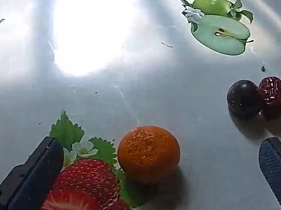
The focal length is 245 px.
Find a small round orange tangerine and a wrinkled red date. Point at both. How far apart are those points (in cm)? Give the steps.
Small round orange tangerine: pixel (149, 153), depth: about 11.8 cm
Wrinkled red date: pixel (273, 92), depth: about 15.7 cm
Difference in the image plane: about 8.8 cm
Depth difference = 15.7 - 11.8 = 3.9 cm
Total distance = sqrt(difference in the image plane^2 + depth difference^2) = sqrt(8.8^2 + 3.9^2) = 9.6 cm
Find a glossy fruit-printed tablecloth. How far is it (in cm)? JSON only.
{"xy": [91, 24], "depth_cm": 21.8}
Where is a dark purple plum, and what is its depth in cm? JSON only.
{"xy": [244, 97], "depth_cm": 15.3}
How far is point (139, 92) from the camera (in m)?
0.172
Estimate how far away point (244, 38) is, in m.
0.220
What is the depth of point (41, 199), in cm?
8.0
